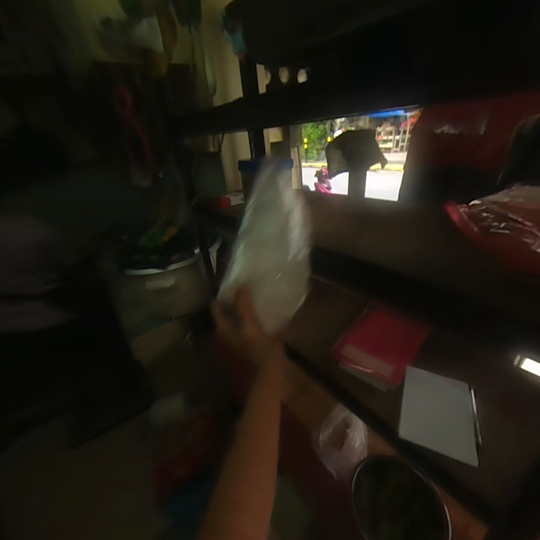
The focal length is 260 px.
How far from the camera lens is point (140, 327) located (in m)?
0.93

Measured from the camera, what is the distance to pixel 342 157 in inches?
53.75

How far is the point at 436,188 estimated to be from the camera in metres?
1.45

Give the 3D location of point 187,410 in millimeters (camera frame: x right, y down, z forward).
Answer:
(-323, 548, 1026)

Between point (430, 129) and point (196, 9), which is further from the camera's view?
point (430, 129)

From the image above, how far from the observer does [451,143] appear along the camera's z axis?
4.250ft

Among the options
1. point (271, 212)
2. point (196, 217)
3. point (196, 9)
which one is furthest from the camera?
point (196, 217)

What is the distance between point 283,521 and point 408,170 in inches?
67.04

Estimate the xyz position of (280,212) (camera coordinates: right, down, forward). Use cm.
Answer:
(1.4, -7.6, 34.8)

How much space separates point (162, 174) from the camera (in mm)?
1228

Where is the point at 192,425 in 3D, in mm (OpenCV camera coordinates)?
(-306, 610, 1031)

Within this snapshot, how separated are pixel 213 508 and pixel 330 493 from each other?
822mm

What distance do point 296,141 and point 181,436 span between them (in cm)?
229.0

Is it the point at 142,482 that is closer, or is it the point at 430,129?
the point at 142,482

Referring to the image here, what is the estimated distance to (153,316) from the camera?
0.93 metres

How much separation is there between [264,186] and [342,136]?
1.18 m

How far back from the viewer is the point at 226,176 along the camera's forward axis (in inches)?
35.82

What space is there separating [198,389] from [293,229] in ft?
3.02

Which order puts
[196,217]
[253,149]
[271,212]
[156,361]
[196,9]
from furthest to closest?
[156,361] → [253,149] → [196,217] → [196,9] → [271,212]

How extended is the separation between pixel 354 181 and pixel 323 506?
1425mm

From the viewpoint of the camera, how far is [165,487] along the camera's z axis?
3.364 ft

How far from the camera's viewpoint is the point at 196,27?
49.1 cm
